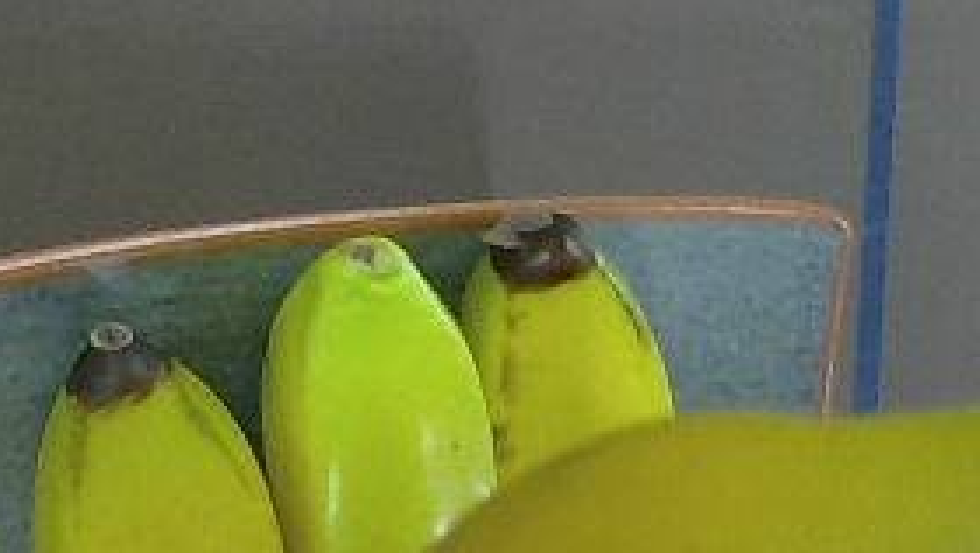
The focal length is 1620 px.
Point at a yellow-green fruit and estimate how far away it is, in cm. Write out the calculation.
Pixel: (372, 411)
Endpoints: (271, 470), (485, 419)
Span in the image = sqrt((485 - 271)^2 + (470 - 419)^2) = 220 px
True span ≈ 3.3 cm
Depth = focal length * true span / span in the image = 1620 * 3.3 / 220 = 24.3 cm
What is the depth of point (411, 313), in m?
0.24
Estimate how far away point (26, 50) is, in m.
0.29
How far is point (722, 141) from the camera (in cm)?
39.1
